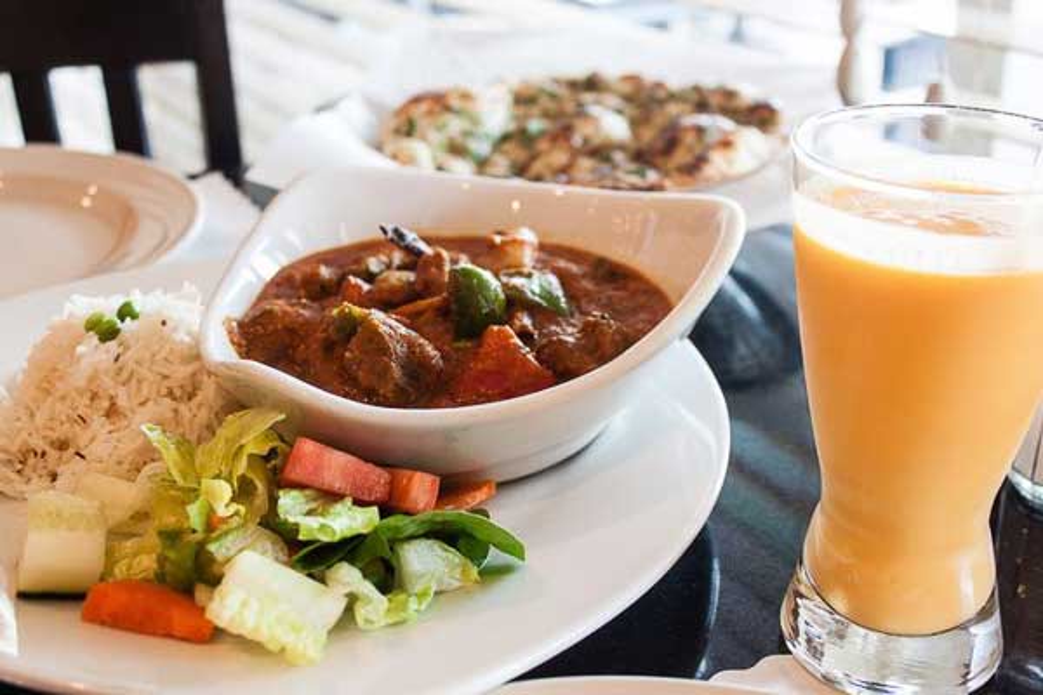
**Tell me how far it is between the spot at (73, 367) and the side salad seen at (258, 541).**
~11.9 centimeters.

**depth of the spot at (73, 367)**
~59.5 centimeters.

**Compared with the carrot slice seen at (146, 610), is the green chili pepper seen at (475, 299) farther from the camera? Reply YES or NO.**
YES.

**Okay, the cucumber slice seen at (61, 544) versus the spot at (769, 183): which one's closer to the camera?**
The cucumber slice seen at (61, 544).

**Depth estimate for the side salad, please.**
~51.0 centimeters.

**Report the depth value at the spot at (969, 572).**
~50.7 centimeters.

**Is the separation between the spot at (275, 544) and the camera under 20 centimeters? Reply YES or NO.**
NO.

